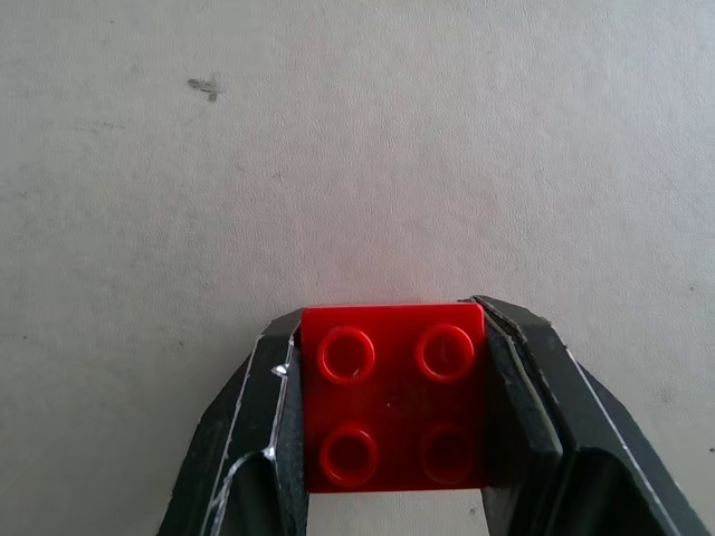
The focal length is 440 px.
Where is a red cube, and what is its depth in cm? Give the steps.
Pixel: (393, 373)
Edge pixels: (392, 306), (397, 489)
Span in pixels = √((397 − 392)² + (489 − 306)²) = 183 px
Actual span ≈ 3.1 cm
Depth = focal length × actual span / span in pixels = 440 × 3.1 / 183 = 7.5 cm
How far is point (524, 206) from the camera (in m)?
0.11
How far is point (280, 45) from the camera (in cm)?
11.1
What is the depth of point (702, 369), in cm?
10.9
